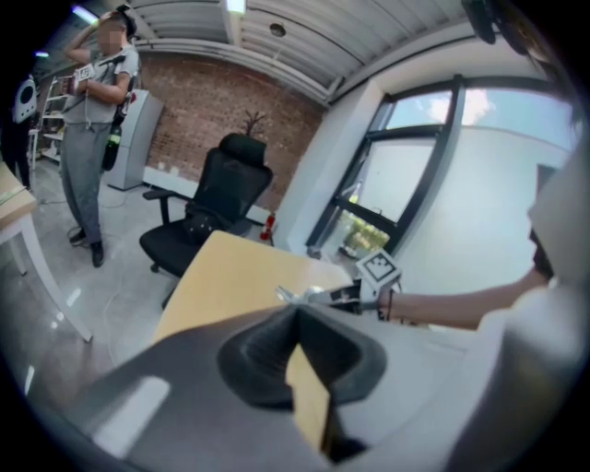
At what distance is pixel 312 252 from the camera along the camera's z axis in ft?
4.774

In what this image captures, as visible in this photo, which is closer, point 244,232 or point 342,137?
point 244,232

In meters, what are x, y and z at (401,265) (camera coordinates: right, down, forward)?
(0.687, 0.185, 0.773)

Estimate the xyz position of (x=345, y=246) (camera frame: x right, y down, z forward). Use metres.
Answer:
(0.564, 0.114, 1.546)

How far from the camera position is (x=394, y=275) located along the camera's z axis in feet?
0.738

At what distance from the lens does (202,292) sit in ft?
0.819

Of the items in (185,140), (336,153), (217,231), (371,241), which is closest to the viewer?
(217,231)

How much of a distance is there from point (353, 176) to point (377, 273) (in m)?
1.503

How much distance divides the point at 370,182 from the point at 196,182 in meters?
2.634

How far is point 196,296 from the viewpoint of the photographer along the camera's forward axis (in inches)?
9.27

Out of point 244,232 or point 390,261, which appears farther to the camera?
point 244,232

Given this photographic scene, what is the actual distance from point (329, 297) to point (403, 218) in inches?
31.74

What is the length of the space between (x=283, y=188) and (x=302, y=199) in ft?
3.389

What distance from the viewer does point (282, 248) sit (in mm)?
1697

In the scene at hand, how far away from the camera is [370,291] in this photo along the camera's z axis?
0.739 ft

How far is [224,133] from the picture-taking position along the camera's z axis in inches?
71.49

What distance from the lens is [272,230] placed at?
239.9cm

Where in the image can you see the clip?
(302,295)

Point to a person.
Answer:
(92, 111)
